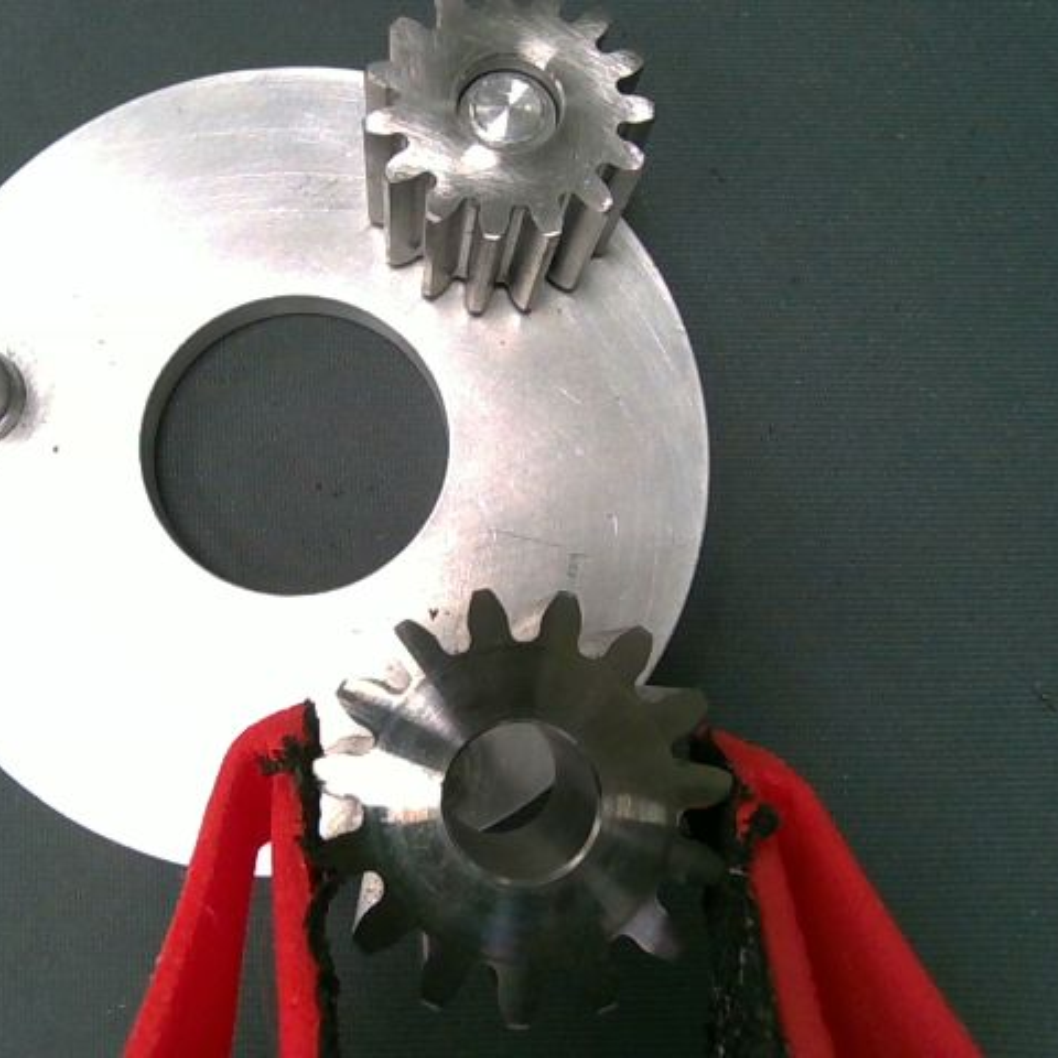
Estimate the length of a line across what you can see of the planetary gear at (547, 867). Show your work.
True size ≈ 3.8 cm
Opposite edges: (464, 651), (603, 1009)
Size in the image = √((603 − 464)² + (1009 − 651)²) = 384 px
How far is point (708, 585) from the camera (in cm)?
14.1
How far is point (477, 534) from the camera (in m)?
0.133
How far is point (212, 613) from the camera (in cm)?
13.1
